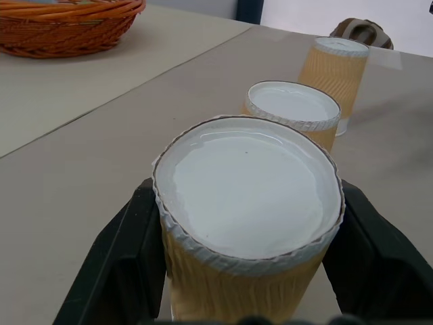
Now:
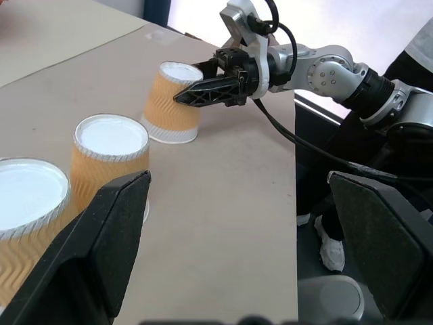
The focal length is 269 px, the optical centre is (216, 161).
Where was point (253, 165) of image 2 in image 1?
out of view
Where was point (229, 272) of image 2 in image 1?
out of view
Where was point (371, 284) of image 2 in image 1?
on the gripper
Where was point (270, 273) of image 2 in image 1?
out of view
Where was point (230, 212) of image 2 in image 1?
out of view
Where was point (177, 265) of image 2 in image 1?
hidden
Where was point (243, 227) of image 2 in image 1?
out of view
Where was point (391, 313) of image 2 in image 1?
on the gripper
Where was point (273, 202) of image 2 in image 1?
out of view
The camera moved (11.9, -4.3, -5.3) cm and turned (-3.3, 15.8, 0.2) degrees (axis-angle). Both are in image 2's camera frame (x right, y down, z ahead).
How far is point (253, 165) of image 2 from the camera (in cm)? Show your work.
In image 1: out of view, so can't triangulate
Estimated depth ≈ 39.0 cm
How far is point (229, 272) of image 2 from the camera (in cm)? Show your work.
In image 1: out of view, so can't triangulate
Estimated depth ≈ 25.7 cm
